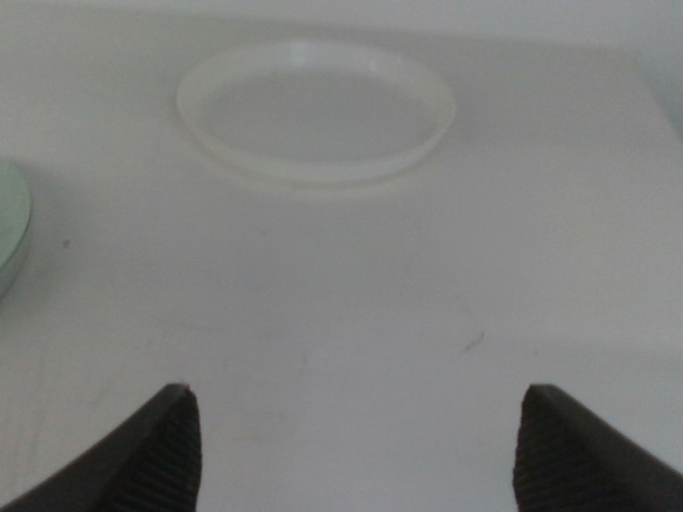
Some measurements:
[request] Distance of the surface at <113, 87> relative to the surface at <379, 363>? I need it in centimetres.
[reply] approximately 30.9 centimeters
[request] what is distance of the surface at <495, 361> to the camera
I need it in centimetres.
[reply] approximately 29.5 centimeters
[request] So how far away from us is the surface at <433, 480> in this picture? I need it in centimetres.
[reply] approximately 25.1 centimeters
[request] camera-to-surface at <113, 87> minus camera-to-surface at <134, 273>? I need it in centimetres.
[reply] approximately 14.4 centimeters
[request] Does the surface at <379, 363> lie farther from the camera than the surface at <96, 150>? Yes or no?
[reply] no
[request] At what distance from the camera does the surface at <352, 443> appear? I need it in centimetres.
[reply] approximately 26.0 centimeters
